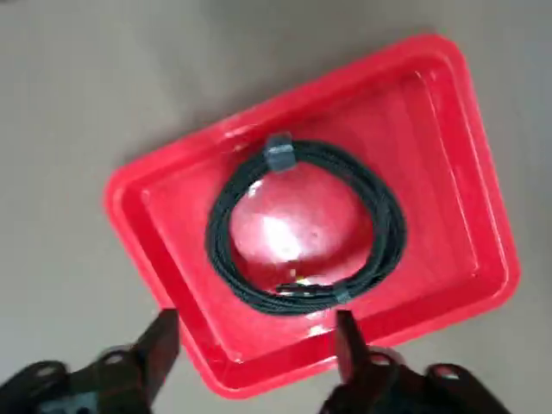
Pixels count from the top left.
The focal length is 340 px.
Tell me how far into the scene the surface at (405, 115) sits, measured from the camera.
The depth of the surface at (405, 115) is 308 mm.

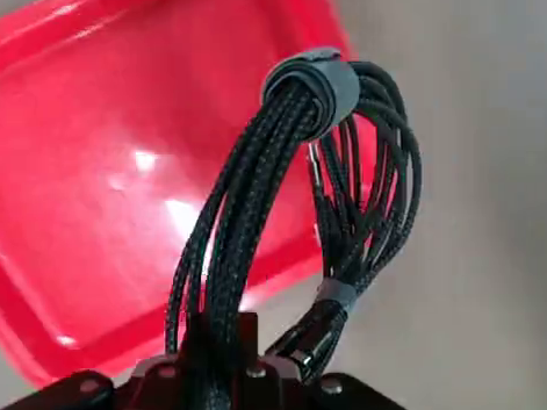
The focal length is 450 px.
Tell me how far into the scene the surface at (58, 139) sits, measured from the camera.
The depth of the surface at (58, 139) is 327 mm.

